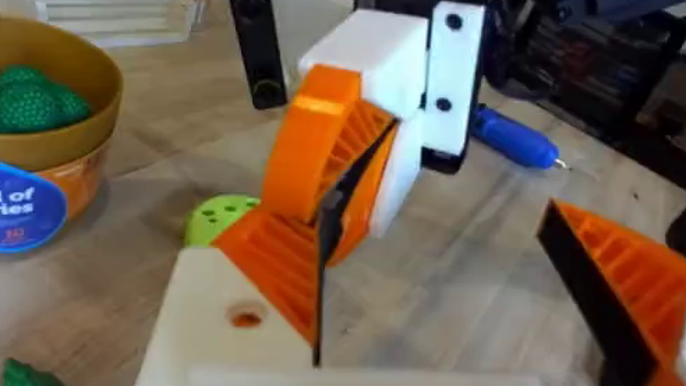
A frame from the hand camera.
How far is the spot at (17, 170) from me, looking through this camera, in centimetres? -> That's 25.1 centimetres.
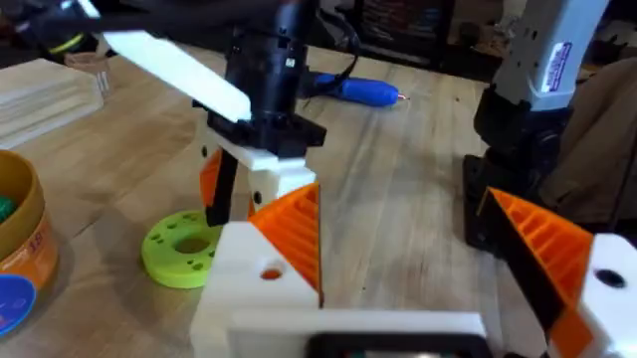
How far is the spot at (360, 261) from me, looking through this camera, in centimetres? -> That's 37.4 centimetres.
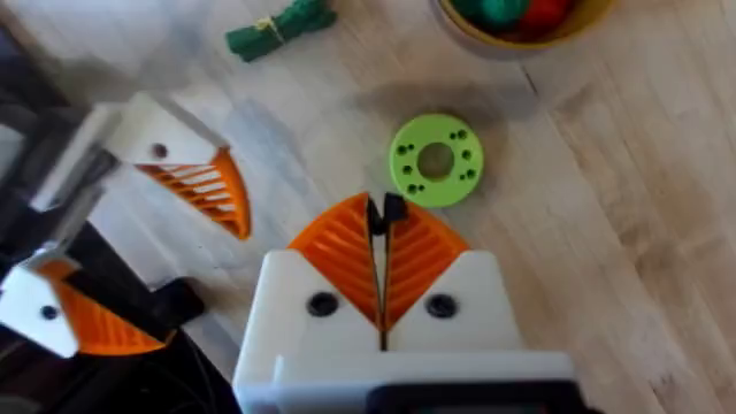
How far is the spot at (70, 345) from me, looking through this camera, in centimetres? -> That's 26.5 centimetres.
